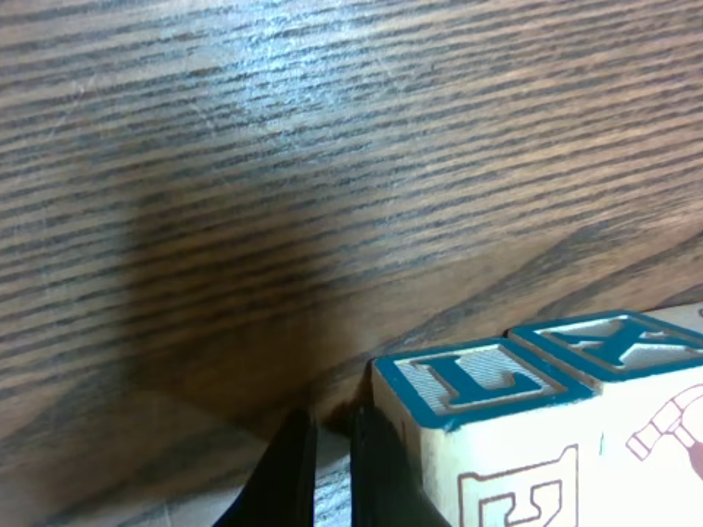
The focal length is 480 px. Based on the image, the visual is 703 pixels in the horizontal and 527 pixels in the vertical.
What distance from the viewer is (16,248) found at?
0.260 ft

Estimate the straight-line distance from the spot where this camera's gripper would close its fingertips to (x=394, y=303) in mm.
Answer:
30

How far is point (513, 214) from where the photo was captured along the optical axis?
99 millimetres

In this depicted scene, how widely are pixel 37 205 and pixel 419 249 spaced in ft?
0.229

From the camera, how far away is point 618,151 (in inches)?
4.00

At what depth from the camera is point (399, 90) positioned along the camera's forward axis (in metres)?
0.089

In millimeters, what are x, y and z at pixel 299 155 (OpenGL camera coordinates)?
(-10, 20, -87)

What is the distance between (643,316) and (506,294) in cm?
2.9

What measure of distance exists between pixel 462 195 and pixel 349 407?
0.159ft

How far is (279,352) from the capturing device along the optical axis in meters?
0.092

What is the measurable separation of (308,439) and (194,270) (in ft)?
0.122

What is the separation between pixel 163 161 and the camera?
8.2cm

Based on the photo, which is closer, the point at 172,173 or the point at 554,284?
the point at 172,173

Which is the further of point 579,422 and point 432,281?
point 432,281

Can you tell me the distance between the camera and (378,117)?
3.52 inches

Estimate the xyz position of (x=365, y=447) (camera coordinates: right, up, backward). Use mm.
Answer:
(2, -30, -77)

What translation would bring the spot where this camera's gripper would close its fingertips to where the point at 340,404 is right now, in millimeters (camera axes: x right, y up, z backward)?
(3, 5, -2)

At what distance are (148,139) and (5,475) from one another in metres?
0.068

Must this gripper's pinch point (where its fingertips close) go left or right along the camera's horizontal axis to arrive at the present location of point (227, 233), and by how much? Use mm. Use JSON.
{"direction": "left", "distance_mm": 17}

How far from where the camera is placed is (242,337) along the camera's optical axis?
0.090 meters

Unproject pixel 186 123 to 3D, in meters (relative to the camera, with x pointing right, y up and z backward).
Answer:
(-0.029, 0.025, -0.082)

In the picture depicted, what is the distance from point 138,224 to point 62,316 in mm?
22

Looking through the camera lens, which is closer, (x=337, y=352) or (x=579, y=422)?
(x=579, y=422)

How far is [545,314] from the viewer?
0.104 meters
